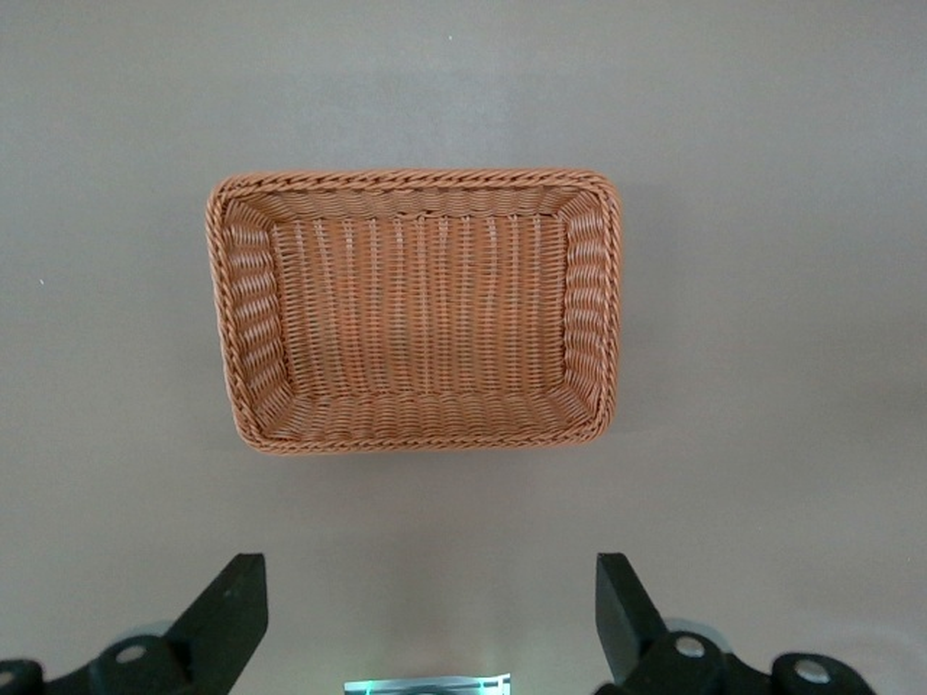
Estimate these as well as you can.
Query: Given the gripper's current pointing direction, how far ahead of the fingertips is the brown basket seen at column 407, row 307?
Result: About 14.9in
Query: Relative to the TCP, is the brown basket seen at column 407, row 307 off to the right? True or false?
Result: False
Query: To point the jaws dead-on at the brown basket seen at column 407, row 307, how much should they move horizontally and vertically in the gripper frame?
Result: Left: 1.9in; up: 2.9in
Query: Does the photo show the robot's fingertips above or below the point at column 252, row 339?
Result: Below
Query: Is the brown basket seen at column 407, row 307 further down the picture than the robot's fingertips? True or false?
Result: False
